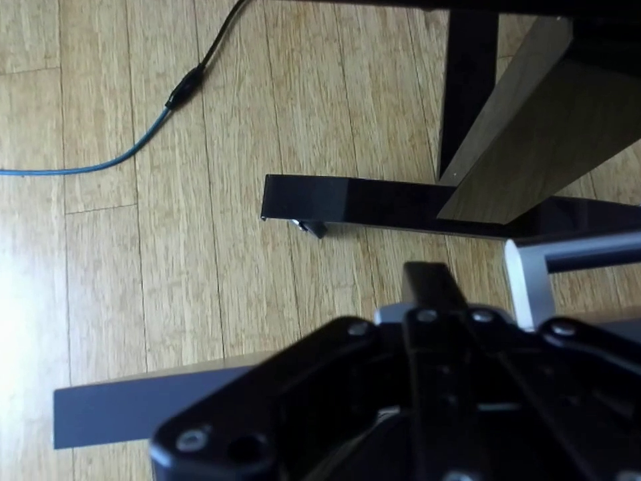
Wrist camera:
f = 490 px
Check: the surface at [479, 47] nearer than 42 cm to camera? Reply YES or NO.

NO

What is the distance between the camera and the surface at [132, 73], in centimeters? Round it. Number only.

100

Nearer to camera: the surface at [406, 185], or the surface at [118, 38]?

surface at [406, 185]

For this image, determine the depth of the surface at [622, 165]. Use centimeters. Round it. Number only.

86

Which one is closer up, the surface at [424, 153] or the surface at [619, 211]?

surface at [619, 211]

